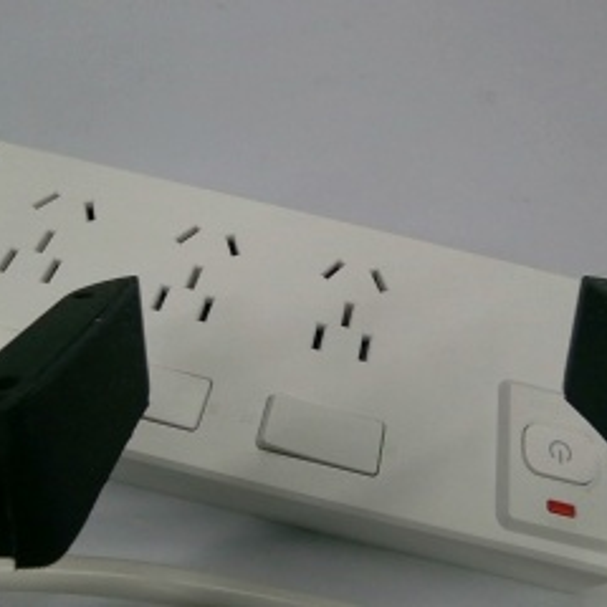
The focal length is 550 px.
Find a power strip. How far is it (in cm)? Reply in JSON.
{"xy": [360, 416], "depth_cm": 13.5}
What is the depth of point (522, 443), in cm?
13.5
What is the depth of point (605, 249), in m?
0.208
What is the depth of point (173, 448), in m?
0.128
